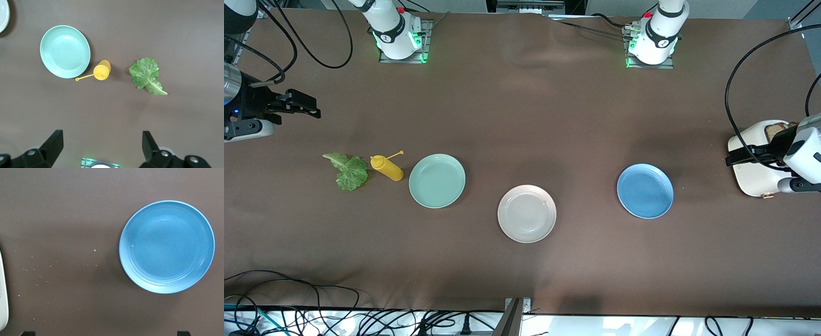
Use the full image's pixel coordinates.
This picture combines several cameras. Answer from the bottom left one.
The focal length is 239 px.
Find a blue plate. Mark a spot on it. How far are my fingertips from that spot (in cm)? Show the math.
Where the fingertips would meet: pixel (107, 335), depth: about 16.4 cm
Blue plate: pixel (167, 246), depth: about 51.1 cm
Ahead = object depth - fingertip depth = 51.1 - 16.4 = 34.7 cm
Right of the fingertips: about 10.5 cm
Down from the fingertips: about -6.0 cm
Distance = sqrt(ahead^2 + right^2 + down^2) = sqrt(34.7^2 + 10.5^2 + (-6.0)^2) = 36.7 cm
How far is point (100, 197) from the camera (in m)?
0.49
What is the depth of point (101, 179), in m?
0.48
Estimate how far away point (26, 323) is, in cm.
54.5
